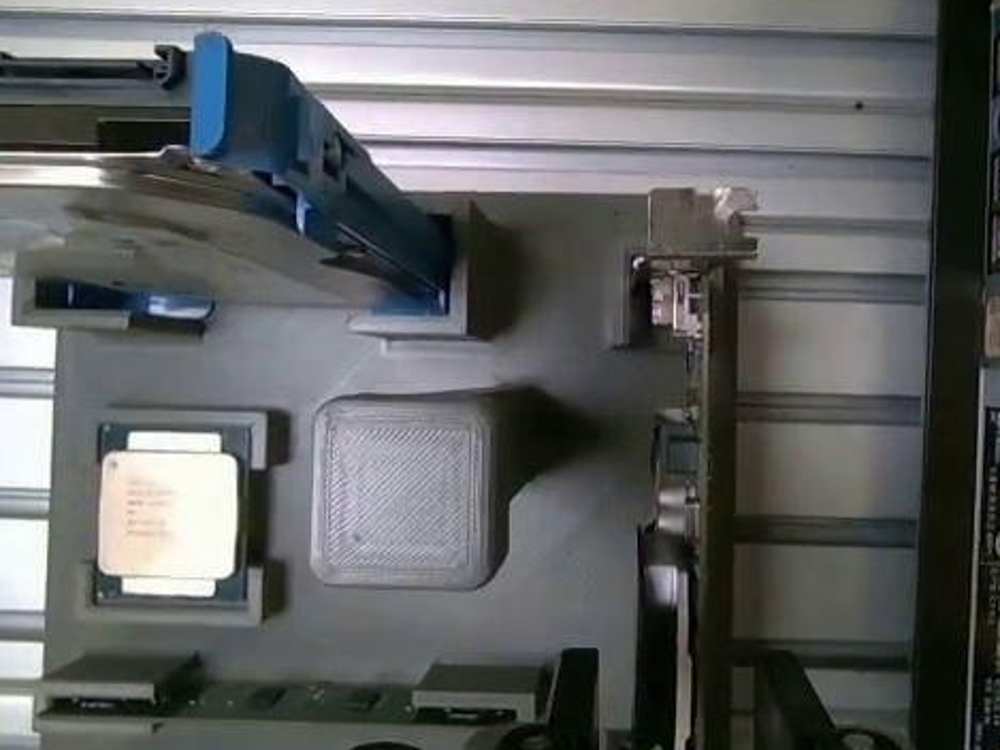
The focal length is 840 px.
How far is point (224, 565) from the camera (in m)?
0.251
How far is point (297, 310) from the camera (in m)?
0.268
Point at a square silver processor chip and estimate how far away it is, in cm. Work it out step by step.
Location: (167, 503)
Edges: (99, 522), (237, 522)
Span in the image = 237 − 99 = 138 px
True span ≈ 4.2 cm
Distance from the camera = focal length × true span / span in the image = 840 × 4.2 / 138 = 25.6 cm
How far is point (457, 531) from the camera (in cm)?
12.5
